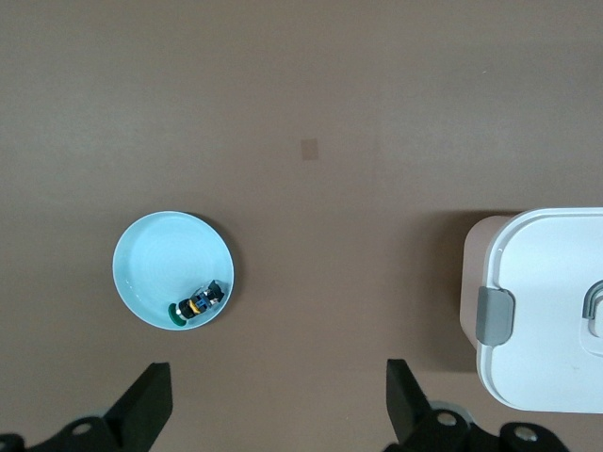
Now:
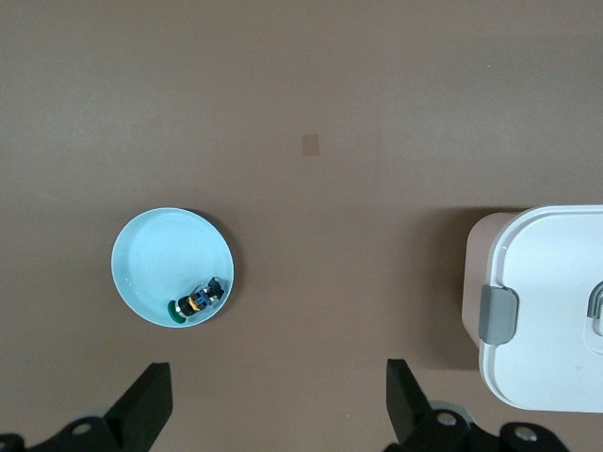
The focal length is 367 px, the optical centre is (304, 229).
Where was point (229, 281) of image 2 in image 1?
[229, 284]
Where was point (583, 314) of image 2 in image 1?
[579, 315]
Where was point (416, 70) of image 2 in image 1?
[413, 76]
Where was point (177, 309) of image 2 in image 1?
[178, 312]
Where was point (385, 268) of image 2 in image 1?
[384, 271]
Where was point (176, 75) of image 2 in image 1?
[178, 81]
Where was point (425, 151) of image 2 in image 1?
[422, 155]
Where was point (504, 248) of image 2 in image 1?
[500, 250]
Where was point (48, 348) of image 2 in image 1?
[49, 352]
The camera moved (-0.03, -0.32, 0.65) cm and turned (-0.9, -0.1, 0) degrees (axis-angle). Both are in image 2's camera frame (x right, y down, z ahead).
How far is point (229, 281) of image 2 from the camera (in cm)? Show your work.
In image 1: (229, 284)
Lens distortion: small
With the camera's turn undone = (229, 284) rotated by (0.9, 0.1, 0) degrees = (230, 278)
Parallax in y = 278 - 281 = -3 px, too small to triangulate
Depth ≈ 54.7 cm
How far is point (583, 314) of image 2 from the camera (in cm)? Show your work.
In image 1: (579, 315)
Lens distortion: small
With the camera's turn undone = (579, 315) rotated by (0.9, 0.1, 0) degrees = (579, 309)
Parallax in y = 309 - 314 = -5 px, too small to triangulate
Depth ≈ 38.7 cm
